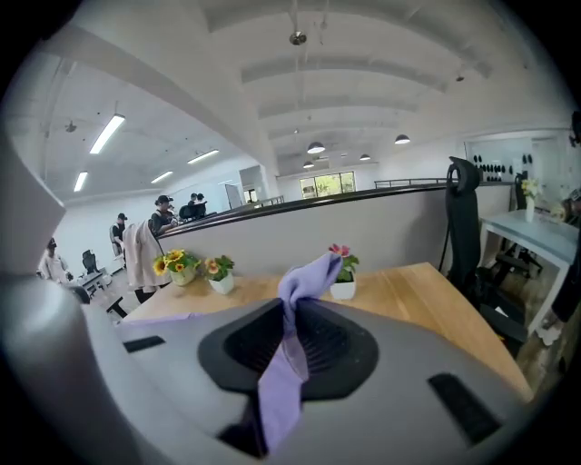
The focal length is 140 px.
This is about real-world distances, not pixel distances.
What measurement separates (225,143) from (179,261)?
4914mm

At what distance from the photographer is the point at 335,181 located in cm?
534.6

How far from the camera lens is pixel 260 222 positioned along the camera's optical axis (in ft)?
1.93

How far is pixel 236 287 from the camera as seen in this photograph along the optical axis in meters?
0.50

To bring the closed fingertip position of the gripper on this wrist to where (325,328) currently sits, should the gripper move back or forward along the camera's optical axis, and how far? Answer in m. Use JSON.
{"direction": "back", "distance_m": 0.039}

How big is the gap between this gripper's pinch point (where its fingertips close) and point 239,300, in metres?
0.41

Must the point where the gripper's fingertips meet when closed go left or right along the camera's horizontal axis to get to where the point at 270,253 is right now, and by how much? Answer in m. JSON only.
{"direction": "left", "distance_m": 0.078}

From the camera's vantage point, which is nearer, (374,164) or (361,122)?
(361,122)

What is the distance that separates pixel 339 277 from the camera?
1.107 feet

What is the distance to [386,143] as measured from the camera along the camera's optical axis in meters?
4.64

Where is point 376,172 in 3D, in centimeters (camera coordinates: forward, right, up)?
(505.3, 373.9, 249.4)

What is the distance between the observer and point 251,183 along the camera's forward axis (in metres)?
4.92

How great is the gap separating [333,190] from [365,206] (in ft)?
17.26

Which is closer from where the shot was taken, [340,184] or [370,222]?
[370,222]

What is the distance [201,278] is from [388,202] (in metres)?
0.97

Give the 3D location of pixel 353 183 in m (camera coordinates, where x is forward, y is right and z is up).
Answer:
(5.243, 2.679, 1.964)

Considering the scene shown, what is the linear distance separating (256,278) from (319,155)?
629.3cm

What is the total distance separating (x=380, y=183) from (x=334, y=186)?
78.84 inches

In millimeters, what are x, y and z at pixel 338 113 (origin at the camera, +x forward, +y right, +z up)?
(3460, 1564, 3762)

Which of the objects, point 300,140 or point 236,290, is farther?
point 300,140

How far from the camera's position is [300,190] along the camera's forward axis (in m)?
5.60

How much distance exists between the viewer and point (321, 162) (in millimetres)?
5699

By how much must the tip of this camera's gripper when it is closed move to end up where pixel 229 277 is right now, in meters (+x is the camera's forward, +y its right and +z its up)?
(0.371, -0.222, -0.128)

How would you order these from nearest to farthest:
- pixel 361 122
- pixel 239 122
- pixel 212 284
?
pixel 212 284
pixel 239 122
pixel 361 122

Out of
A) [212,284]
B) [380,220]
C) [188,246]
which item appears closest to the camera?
[212,284]

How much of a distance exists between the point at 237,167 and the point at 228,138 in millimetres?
2926

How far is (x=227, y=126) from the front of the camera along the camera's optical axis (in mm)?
1538
